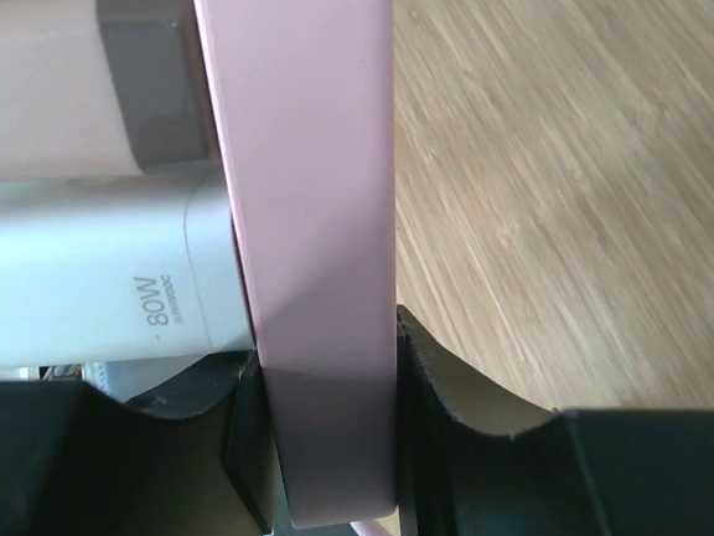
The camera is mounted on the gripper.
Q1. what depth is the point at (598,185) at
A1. It's roughly 24.2cm from the lens.

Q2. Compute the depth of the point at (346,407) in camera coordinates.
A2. The depth is 9.9cm.

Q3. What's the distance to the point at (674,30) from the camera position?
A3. It's roughly 22.0cm from the lens.

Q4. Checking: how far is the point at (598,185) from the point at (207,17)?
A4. Best guess: 22.5cm.

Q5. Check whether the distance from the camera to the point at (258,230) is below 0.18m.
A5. yes

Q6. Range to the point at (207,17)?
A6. It's about 6.8cm away.

